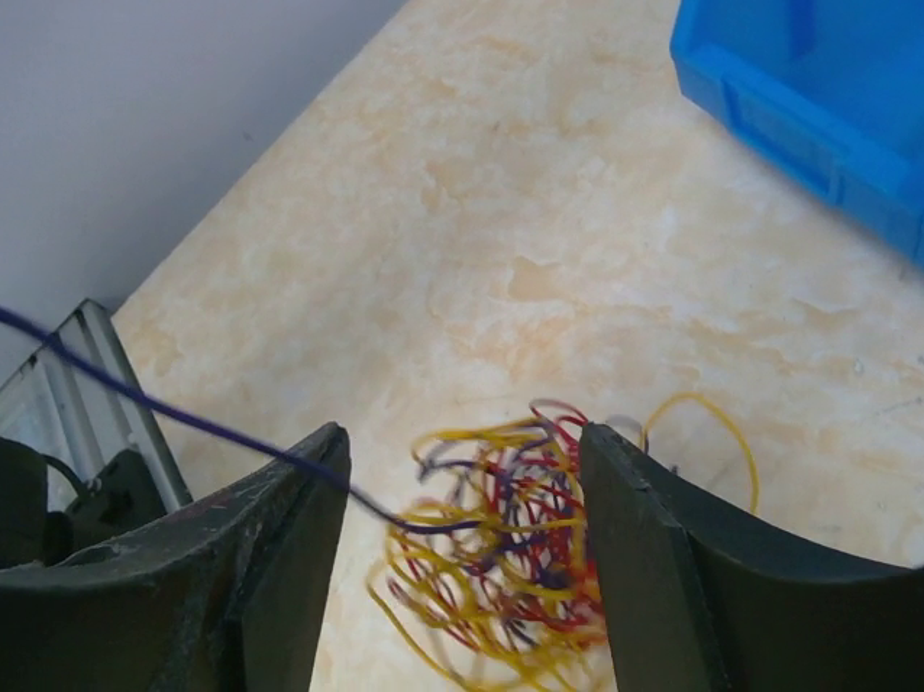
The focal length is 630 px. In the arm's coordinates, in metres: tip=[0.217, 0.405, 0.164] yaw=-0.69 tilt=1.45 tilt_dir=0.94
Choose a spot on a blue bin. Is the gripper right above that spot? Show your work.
Blue bin: at (911, 99)
Going straight down, the gripper lands at: (626, 571)
Error right in the picture: about 0.168 m
Error up in the picture: about 0.197 m
Picture right, in the arm's axes = (cos(yaw), sin(yaw)) = (cos(-0.69), sin(-0.69)) = (0.771, -0.637)
Picture up, in the arm's axes = (-sin(yaw), cos(yaw)) = (0.637, 0.771)
Move = error right * picture right + error up * picture up = 0.168 * (0.771, -0.637) + 0.197 * (0.637, 0.771) = (0.255, 0.045) m
Target = tip + move = (0.217, 0.405) + (0.255, 0.045) = (0.472, 0.450) m
Length of the move = sqrt(0.255^2 + 0.045^2) = 0.259 m
Lined up (within 0.02 m)? 0.259 >= 0.02, so no
